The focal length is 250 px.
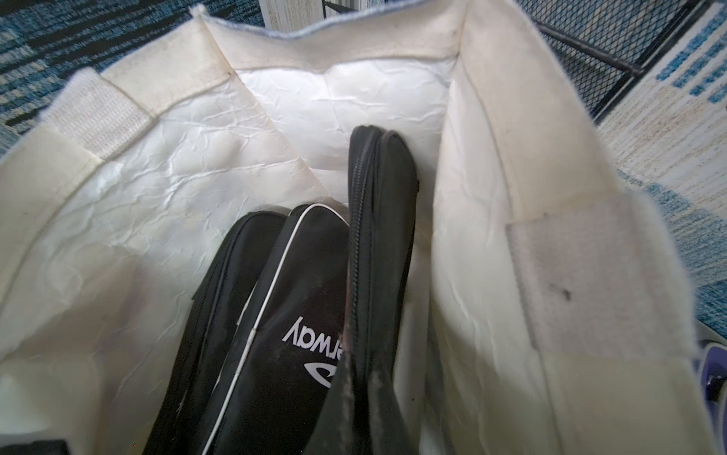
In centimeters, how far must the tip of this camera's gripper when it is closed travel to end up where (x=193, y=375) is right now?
19.4

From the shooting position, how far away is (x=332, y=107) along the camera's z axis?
0.532 ft

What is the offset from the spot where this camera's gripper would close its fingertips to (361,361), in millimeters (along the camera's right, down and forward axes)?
(0, -6, -5)

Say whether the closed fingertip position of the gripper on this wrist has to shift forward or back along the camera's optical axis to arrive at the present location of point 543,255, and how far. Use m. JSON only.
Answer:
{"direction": "back", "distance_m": 0.022}

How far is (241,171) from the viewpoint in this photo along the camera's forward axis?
0.753 feet

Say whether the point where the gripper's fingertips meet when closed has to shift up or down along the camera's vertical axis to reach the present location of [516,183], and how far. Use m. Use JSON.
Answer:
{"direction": "up", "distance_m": 0.064}

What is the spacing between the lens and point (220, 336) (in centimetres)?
22.0

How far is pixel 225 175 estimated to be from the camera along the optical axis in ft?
0.71

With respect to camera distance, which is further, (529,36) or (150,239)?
(150,239)

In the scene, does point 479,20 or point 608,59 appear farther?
point 608,59

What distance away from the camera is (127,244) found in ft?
0.61

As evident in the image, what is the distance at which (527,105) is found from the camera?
84 millimetres

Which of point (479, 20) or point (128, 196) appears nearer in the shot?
point (479, 20)

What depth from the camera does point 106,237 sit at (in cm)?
17.0

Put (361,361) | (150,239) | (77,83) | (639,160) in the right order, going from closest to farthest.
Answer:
(361,361) → (77,83) → (150,239) → (639,160)

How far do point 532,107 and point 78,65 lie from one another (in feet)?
1.45

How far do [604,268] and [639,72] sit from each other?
0.31 metres

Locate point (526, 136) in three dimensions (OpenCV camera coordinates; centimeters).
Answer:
(5.5, -2.7, 8.4)

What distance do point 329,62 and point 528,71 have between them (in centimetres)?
9.5

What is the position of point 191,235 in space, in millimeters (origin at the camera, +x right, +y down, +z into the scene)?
(-156, 8, 237)

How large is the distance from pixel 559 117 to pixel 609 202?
0.03 meters

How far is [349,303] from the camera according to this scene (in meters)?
0.10

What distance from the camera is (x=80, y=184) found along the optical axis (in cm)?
13.9

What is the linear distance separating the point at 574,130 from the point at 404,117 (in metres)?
0.08

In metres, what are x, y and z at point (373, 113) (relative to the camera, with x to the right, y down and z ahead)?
(0.008, -0.061, 0.149)

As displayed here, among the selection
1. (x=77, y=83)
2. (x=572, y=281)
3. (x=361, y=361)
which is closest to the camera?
(x=572, y=281)

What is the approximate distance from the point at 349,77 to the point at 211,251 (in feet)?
0.68
